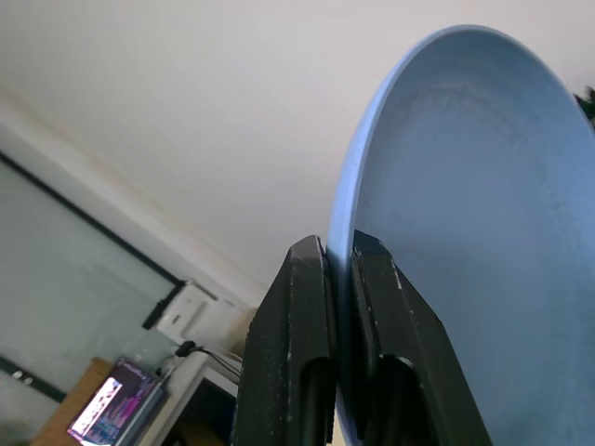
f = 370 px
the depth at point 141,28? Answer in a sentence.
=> From the viewpoint of this photo, point 141,28 is 77.2 cm away.
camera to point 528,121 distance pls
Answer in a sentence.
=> Relative to the camera, point 528,121 sits at a depth of 16.7 cm.
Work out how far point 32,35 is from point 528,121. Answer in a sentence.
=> In the real scene, point 32,35 and point 528,121 are separated by 113.3 cm, point to point.
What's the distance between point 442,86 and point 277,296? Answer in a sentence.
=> The distance separating point 442,86 and point 277,296 is roughly 10.7 cm.
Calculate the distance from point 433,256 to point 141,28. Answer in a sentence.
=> In the real scene, point 433,256 and point 141,28 are separated by 85.3 cm, point to point.
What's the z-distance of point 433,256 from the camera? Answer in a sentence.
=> Relative to the camera, point 433,256 sits at a depth of 13.5 cm.
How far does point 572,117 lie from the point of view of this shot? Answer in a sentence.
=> The depth of point 572,117 is 16.9 cm.
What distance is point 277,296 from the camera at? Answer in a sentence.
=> Looking through the camera, point 277,296 is about 7.0 cm away.
